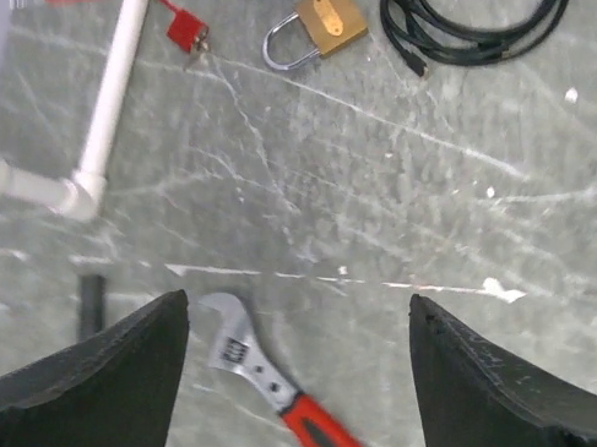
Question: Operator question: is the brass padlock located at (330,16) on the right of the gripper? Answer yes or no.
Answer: Yes.

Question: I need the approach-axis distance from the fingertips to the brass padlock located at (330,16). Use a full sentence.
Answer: Ignoring sideways offset, the brass padlock located at (330,16) is ahead of the fingertips along the gripper's axis by 40.1 cm.

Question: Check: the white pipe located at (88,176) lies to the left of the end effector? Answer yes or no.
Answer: Yes.

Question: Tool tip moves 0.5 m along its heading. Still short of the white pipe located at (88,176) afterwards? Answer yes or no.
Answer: No.

